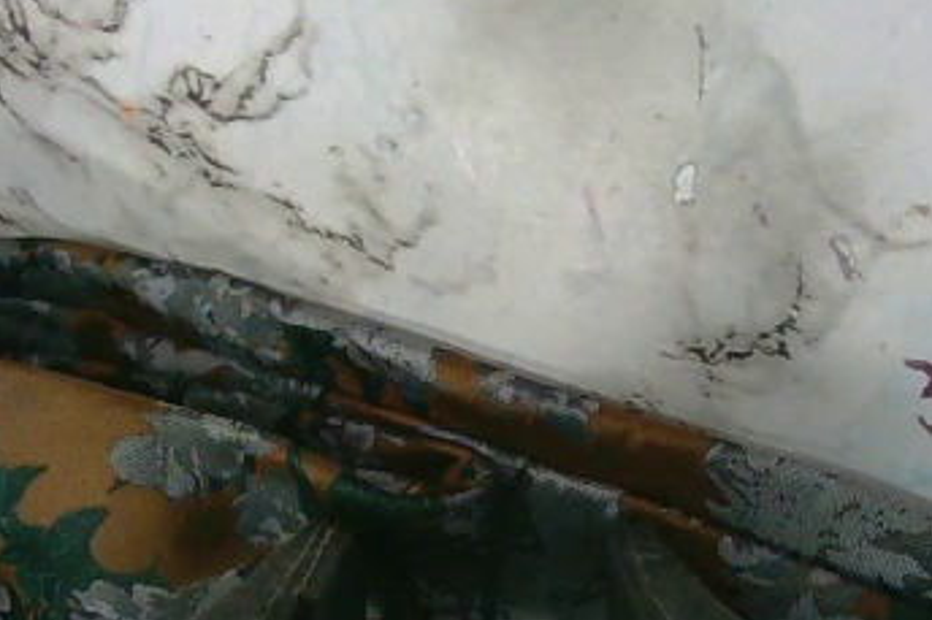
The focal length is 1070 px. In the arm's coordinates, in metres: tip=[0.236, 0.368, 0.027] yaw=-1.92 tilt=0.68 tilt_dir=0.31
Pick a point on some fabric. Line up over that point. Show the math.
Fabric: pixel (96, 431)
Spot straight below the gripper: (481, 550)
Error right in the picture ~ -0.044 m
Error up in the picture ~ 0.020 m
Picture right, in the arm's axes = (cos(yaw), sin(yaw)) = (cos(-1.92), sin(-1.92)) = (-0.342, -0.940)
Picture up, in the arm's axes = (-sin(yaw), cos(yaw)) = (0.940, -0.342)
Move = error right * picture right + error up * picture up = -0.044 * (-0.342, -0.940) + 0.020 * (0.940, -0.342) = (0.034, 0.035) m
Target = tip + move = (0.236, 0.368) + (0.034, 0.035) = (0.270, 0.403) m
Length of the move = sqrt(0.034**2 + 0.035**2) = 0.049 m
Lined up before moving (within 0.02 m)? 0.049 >= 0.02, so no
